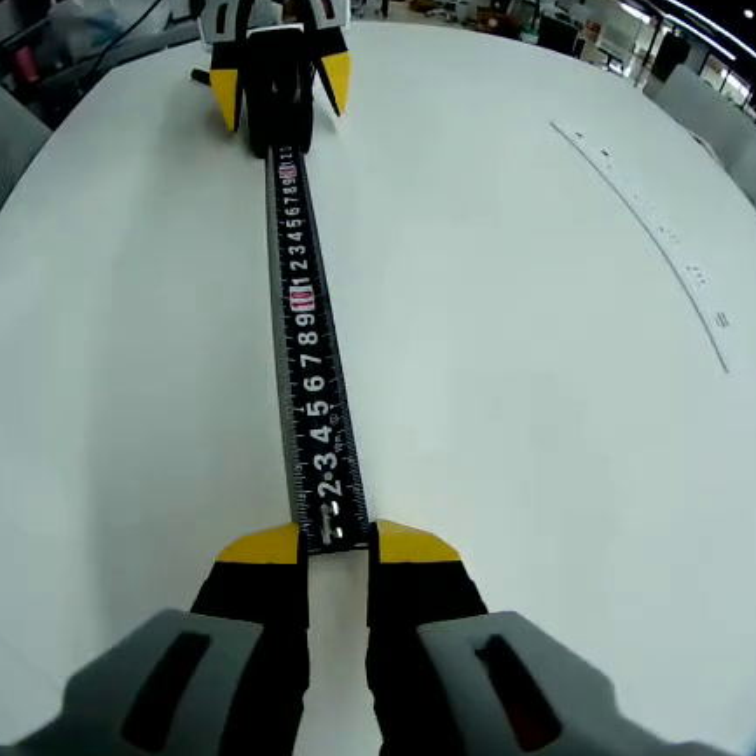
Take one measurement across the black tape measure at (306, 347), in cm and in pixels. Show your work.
Real span ≈ 2.4 cm
Opposite edges: (277, 353), (336, 343)
Span in pixels = √((336 − 277)² + (353 − 343)²) = 60 px
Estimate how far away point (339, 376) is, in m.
0.139
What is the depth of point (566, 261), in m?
0.188
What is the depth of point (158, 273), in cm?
17.9
